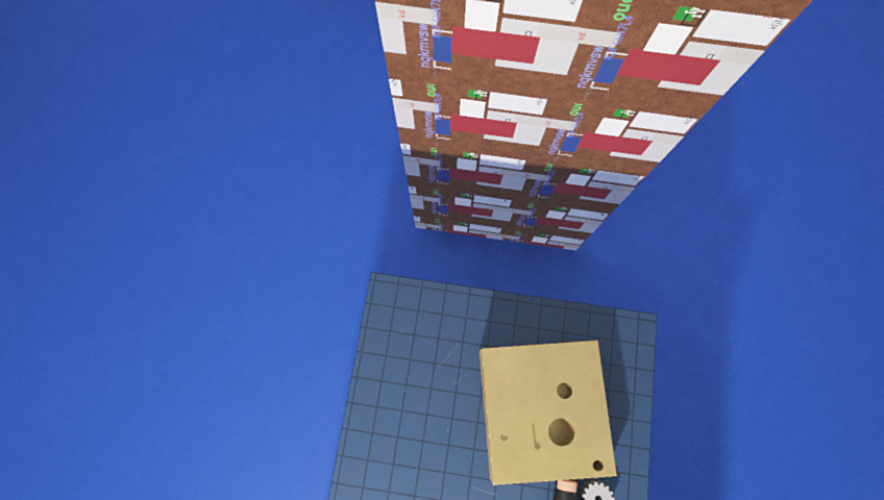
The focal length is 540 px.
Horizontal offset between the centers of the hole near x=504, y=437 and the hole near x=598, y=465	15.0 centimetres
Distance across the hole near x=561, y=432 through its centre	4.2 centimetres
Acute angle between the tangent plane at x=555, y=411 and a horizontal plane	0 deg
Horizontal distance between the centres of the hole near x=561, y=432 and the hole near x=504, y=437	9.1 centimetres
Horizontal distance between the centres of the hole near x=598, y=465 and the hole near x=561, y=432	7.3 centimetres
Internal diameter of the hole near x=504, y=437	1.2 centimetres
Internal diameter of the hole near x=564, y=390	2.6 centimetres
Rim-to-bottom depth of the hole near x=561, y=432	5.2 centimetres
